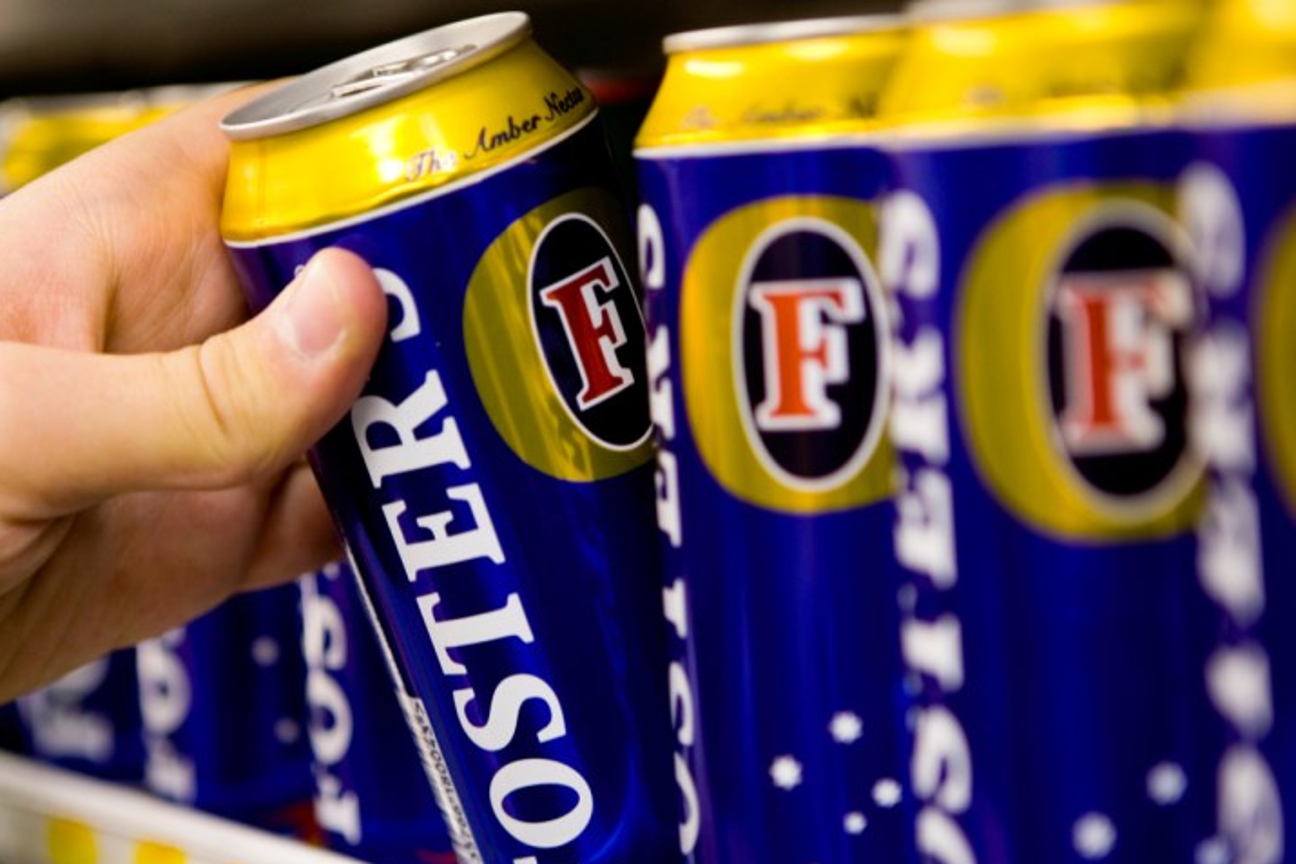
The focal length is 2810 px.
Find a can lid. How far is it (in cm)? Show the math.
Position in the image: (377, 76)
Edge pixels: (225, 131), (526, 22)
Size in the image = √((526 - 225)² + (131 - 22)²) = 320 px
Actual size ≈ 5.6 cm
Depth = focal length · actual size / size in the image = 2810 · 5.6 / 320 = 49.2 cm
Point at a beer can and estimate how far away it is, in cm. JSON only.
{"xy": [783, 502], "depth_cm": 44.3}
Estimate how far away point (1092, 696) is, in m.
0.403
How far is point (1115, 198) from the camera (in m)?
0.392
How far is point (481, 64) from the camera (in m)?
0.470
